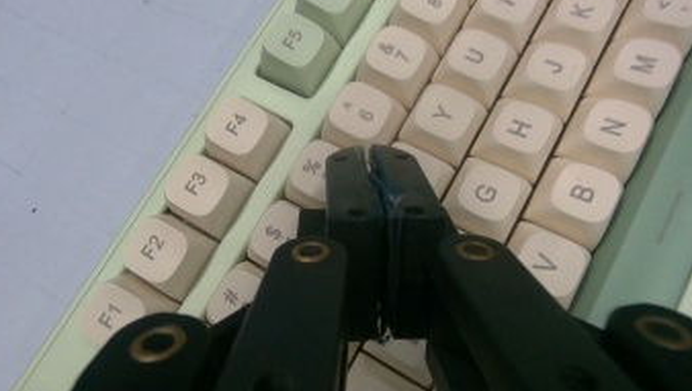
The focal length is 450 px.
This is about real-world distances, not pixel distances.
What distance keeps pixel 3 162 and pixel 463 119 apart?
0.184m

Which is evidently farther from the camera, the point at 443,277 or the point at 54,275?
the point at 54,275

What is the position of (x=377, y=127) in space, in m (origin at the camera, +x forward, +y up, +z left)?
(0.114, 0.017, -0.008)

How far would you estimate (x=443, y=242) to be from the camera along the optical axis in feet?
0.260

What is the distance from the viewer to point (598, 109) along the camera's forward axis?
0.356 ft

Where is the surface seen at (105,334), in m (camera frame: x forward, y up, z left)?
(0.106, -0.034, 0.058)

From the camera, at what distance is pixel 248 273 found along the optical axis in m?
0.106

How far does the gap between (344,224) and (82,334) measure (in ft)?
0.275

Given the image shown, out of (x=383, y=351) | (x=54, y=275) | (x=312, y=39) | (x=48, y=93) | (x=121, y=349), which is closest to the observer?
(x=121, y=349)

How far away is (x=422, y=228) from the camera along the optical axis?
0.263 ft

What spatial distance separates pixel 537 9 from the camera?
0.122 meters

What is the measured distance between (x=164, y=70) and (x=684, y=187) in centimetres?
17.7

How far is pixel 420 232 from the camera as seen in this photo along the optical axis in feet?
0.263

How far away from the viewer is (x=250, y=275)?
0.348 feet

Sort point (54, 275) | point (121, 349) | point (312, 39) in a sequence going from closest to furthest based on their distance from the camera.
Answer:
point (121, 349) < point (312, 39) < point (54, 275)

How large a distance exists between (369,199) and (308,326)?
0.110 ft

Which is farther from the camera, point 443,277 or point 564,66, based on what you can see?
point 564,66

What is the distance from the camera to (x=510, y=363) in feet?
0.174

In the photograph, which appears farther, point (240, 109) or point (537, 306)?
point (240, 109)

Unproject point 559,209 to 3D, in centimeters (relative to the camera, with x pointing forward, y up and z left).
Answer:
(10.2, -0.3, -4.9)

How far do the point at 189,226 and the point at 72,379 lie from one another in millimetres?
50

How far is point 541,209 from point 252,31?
0.131 m

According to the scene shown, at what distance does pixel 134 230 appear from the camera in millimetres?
113
